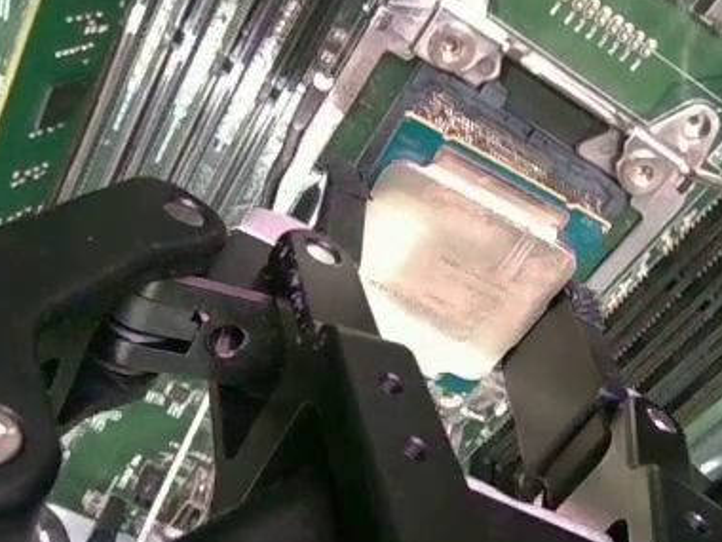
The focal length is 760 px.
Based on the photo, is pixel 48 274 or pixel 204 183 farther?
pixel 204 183

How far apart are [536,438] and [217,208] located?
8.4 centimetres

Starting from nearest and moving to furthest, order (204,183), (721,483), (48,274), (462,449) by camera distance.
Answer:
1. (48,274)
2. (721,483)
3. (204,183)
4. (462,449)

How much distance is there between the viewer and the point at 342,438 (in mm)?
78

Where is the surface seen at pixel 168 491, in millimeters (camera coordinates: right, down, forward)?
(-55, 63, 215)

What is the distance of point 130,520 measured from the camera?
0.749 feet

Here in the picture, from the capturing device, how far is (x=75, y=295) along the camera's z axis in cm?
8.2

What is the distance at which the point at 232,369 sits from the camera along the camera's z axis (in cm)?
10.4

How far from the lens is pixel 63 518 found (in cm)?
22.6

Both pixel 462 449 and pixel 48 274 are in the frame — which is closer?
pixel 48 274

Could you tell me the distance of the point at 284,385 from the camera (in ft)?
0.319

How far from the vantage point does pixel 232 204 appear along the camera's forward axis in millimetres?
167

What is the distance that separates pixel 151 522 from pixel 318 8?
5.94 inches

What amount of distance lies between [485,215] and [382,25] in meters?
0.041

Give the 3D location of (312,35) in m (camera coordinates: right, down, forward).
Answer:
(-0.009, -0.045, 0.147)

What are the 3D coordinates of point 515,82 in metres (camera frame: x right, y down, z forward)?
(0.030, -0.036, 0.146)

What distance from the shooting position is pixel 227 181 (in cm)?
16.4

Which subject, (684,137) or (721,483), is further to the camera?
(684,137)

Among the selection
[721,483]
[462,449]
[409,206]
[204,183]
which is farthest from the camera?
[462,449]

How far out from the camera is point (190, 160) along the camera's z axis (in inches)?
6.39

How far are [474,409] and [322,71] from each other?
3.62 inches
